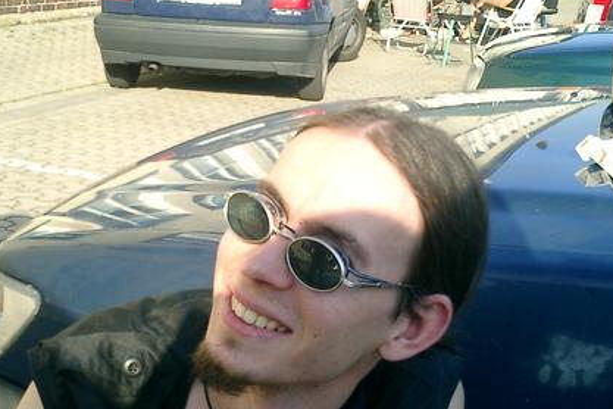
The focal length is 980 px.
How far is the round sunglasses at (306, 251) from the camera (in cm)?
74.0
